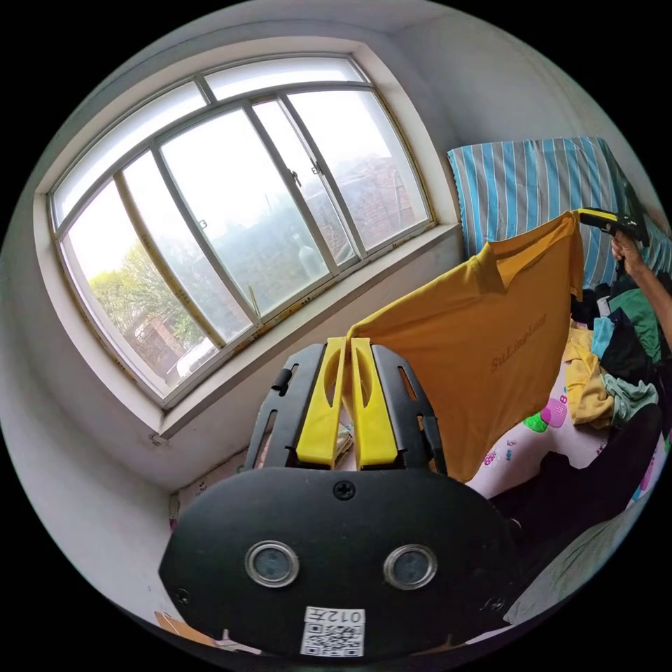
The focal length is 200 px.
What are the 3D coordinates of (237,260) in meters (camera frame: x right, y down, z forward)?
(-0.649, -0.512, 1.100)

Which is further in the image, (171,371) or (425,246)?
(425,246)

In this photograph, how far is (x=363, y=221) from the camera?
139.5cm

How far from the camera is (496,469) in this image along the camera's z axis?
0.531 m

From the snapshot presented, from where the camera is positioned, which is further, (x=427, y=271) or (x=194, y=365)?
(x=427, y=271)

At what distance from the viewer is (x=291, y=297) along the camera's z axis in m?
1.272

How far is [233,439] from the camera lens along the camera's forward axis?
3.403 feet

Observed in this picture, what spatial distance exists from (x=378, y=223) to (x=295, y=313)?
1.009 metres

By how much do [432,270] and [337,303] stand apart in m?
1.007

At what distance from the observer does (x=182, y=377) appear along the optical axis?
1073 millimetres

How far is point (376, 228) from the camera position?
4.766ft

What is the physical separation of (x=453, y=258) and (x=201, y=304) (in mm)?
2095

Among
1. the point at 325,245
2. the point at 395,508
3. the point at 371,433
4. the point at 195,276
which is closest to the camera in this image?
the point at 395,508

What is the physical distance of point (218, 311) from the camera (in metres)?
1.129

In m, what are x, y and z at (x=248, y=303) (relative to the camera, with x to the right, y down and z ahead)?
(-0.580, -0.237, 1.172)

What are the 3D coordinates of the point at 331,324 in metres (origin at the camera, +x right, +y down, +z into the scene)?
(-0.057, -0.113, 1.362)

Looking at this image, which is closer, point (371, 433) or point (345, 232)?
point (371, 433)

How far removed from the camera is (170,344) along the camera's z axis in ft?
3.340

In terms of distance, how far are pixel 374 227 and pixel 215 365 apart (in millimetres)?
1555

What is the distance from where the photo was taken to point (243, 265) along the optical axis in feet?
3.718

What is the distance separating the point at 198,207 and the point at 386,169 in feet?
4.810

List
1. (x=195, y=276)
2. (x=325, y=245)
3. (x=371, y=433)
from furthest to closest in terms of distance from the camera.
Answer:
(x=325, y=245) → (x=195, y=276) → (x=371, y=433)

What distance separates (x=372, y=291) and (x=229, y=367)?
1074 millimetres
